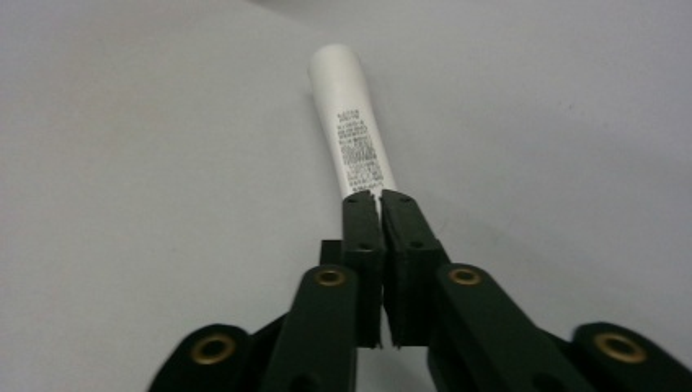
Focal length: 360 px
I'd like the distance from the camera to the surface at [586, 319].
11.4 cm
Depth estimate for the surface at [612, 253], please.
12.3 cm
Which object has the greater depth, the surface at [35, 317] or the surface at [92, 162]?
the surface at [92, 162]
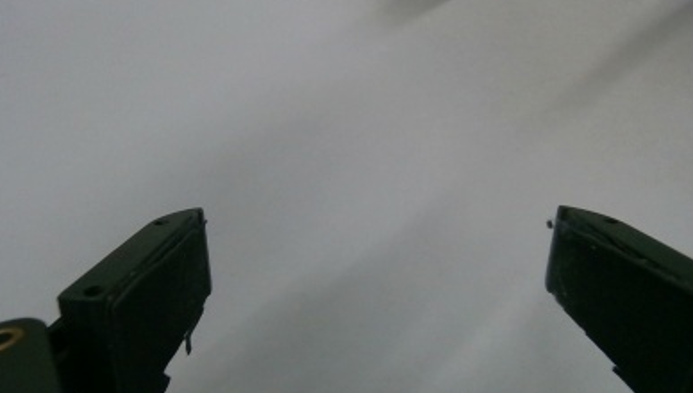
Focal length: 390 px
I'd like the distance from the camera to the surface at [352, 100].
18.5 cm
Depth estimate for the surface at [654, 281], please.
6.6 cm
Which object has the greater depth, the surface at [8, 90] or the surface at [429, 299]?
the surface at [8, 90]
